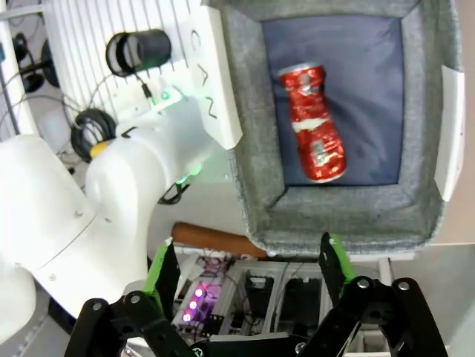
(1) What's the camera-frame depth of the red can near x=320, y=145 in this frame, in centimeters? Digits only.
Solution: 29.7
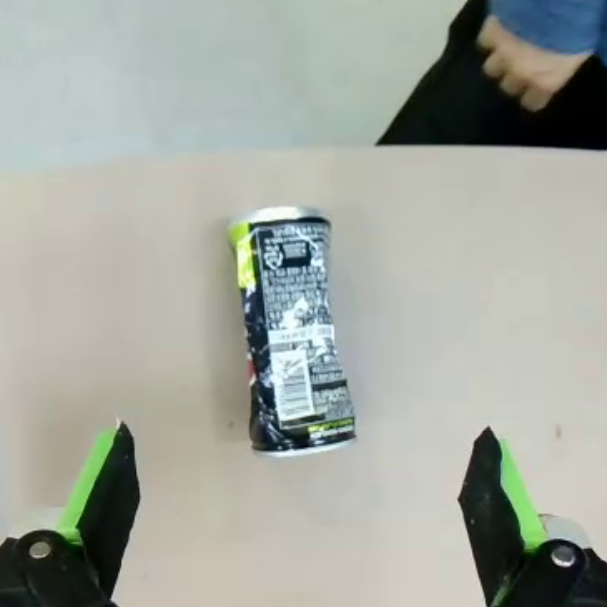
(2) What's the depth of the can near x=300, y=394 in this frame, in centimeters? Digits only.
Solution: 26.9
